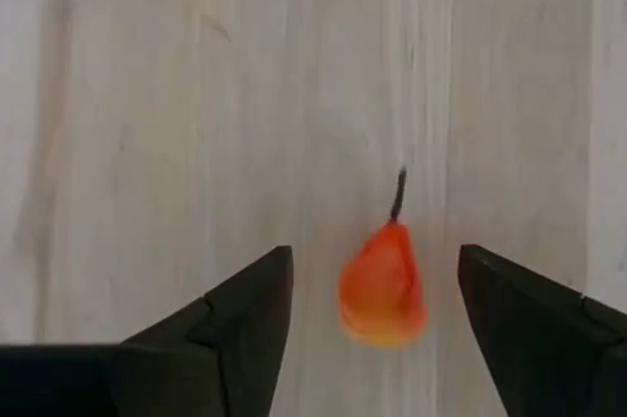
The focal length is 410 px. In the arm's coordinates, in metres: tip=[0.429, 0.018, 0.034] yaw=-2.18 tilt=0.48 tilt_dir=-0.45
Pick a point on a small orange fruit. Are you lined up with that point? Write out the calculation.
Small orange fruit: pixel (381, 287)
Where the gripper would land: (374, 257)
Gap right in the image ~ 0.002 m
Gap up in the image ~ -0.008 m
Image right, in the arm's axes = (cos(yaw), sin(yaw)) = (cos(-2.18), sin(-2.18)) = (-0.572, -0.820)
Image up, in the arm's axes = (-sin(yaw), cos(yaw)) = (0.820, -0.572)
Move = gap right * image right + gap up * image up = 0.002 * (-0.572, -0.820) + (-0.008) * (0.820, -0.572) = (-0.008, 0.003) m
Goal = tip + move = (0.429, 0.018) + (-0.008, 0.003) = (0.421, 0.021) m
Distance to move = sqrt((-0.008)**2 + 0.003**2) = 0.009 m
Lined up (within 0.02 m)? 0.009 < 0.02, so yes
